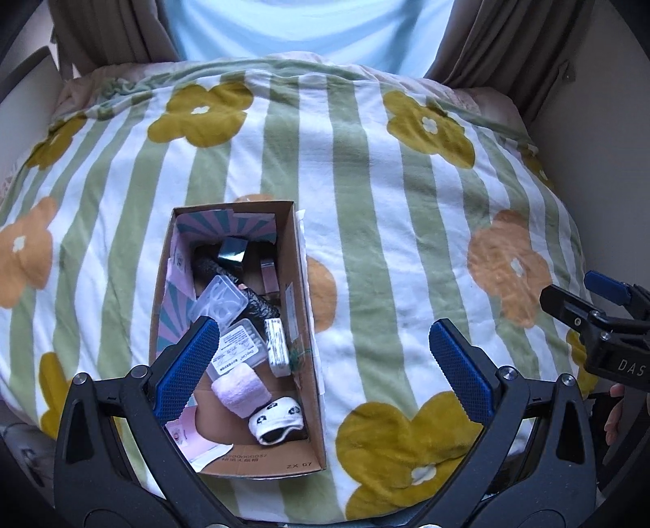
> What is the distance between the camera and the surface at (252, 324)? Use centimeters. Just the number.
30.6
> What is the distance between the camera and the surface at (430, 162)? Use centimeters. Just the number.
47.2
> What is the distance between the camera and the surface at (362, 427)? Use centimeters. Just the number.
27.4
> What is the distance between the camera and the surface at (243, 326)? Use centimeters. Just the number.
29.2
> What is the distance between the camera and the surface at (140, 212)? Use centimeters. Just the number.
35.2
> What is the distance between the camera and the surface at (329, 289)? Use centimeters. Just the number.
36.9
